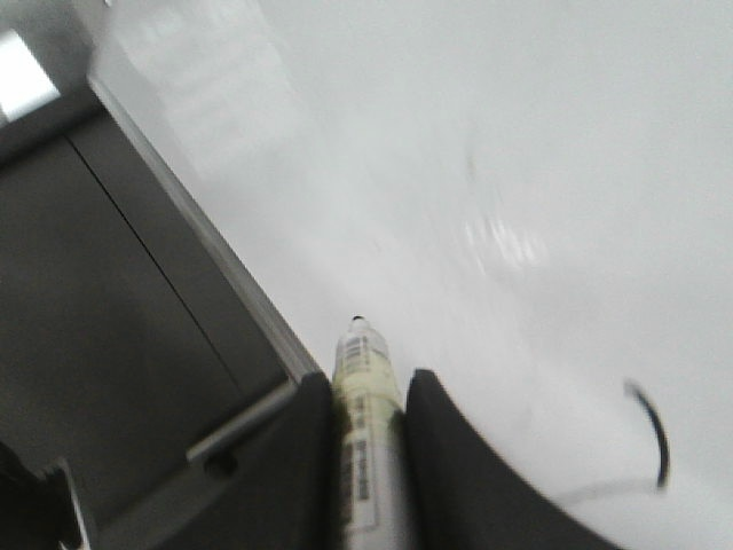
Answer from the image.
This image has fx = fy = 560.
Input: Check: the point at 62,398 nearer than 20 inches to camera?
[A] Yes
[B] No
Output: [B] No
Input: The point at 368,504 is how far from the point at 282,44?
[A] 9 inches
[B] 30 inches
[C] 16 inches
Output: [C] 16 inches
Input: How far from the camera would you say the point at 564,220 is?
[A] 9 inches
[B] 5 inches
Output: [A] 9 inches
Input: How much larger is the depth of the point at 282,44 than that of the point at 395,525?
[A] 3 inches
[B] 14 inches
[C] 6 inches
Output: [B] 14 inches
